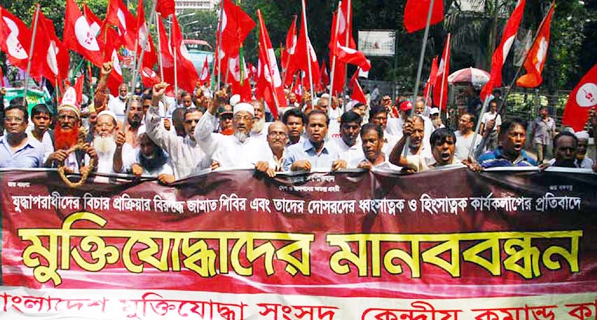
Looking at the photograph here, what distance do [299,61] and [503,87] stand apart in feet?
42.1

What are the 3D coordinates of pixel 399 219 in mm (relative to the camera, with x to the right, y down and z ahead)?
(633, 376, 5453)

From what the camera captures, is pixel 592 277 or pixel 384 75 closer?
pixel 592 277

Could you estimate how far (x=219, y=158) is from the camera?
6.50 meters

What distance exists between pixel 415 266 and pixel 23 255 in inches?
101

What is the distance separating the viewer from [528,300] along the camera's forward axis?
531 cm

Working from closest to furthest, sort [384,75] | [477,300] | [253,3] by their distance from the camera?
1. [477,300]
2. [384,75]
3. [253,3]

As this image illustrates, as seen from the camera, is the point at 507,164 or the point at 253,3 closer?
the point at 507,164

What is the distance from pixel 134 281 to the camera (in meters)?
5.60

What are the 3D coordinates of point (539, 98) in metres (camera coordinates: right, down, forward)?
(6.40, -1.62, 23.02)

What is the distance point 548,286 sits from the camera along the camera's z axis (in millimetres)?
5328

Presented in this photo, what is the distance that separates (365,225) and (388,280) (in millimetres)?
374

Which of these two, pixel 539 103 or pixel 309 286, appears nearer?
pixel 309 286

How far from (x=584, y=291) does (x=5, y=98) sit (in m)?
13.8

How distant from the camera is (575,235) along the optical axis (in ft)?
17.6

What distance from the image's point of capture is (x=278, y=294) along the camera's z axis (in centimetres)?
546

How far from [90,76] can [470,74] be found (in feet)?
34.2

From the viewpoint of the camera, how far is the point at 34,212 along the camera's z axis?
5738 millimetres

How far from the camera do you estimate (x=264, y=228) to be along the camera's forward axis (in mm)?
5547

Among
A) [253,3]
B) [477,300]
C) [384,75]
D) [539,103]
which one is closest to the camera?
[477,300]

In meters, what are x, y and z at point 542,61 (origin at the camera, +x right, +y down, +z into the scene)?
(2.15, -0.87, 7.64)

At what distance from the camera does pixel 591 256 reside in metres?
5.37

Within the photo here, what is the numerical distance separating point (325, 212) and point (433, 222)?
68 cm
